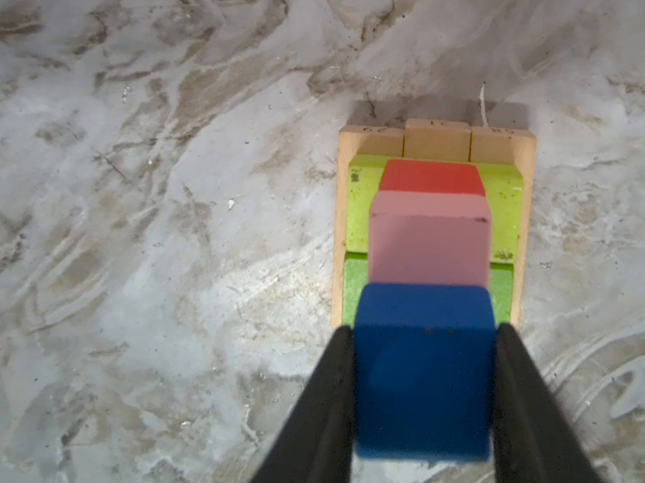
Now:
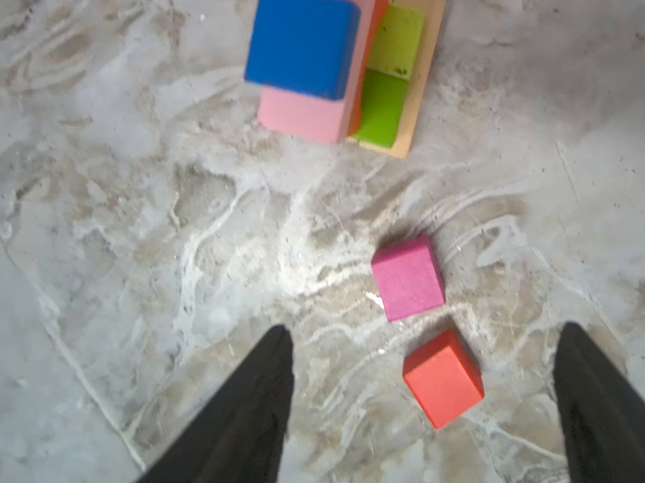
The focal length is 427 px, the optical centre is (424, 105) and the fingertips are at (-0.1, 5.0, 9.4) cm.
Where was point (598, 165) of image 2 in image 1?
out of view
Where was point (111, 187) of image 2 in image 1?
[169, 414]
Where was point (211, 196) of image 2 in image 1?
[287, 400]
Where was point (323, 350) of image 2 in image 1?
out of view
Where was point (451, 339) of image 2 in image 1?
out of view
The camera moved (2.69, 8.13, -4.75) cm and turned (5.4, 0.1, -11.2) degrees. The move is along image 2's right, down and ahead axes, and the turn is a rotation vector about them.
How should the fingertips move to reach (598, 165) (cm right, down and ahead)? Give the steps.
In image 1: out of view, so can't triangulate
Depth ≈ 21.9 cm
Right of the camera ≈ 8.9 cm
Down from the camera ≈ 2.9 cm
From the fingertips = (right, down, depth) − fingertips = (8.9, 2.9, 21.9) − (-0.1, 5.0, 9.4) = (9.0, -2.1, 12.5) cm
Would the fingertips close on that exact spot? no
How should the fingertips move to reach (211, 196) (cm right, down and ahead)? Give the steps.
In image 1: (287, 400)
Lens distortion: small
With the camera's turn undone = (287, 400) rotated by (-5.4, -0.1, 11.2) degrees = (214, 428)
Disparity in y = 428 − 196 = 232 px
Pixels from centre = 428 − 105 = 323 px
Depth = (focal length × move down − pixels from centre × move ahead) / disparity = (427 × 8.13 − 323 × (-4.75)) / 232 = (3471.51 − (-1534.25)) / 232 = 5005.76 / 232 = 21.6 cm
Right of the camera ≈ -10.8 cm
Down from the camera ≈ 4.3 cm
From the fingertips = (right, down, depth) − fingertips = (-10.8, 4.3, 21.6) − (-0.1, 5.0, 9.4) = (-10.7, -0.7, 12.2) cm
Would the fingertips close on that exact spot? no
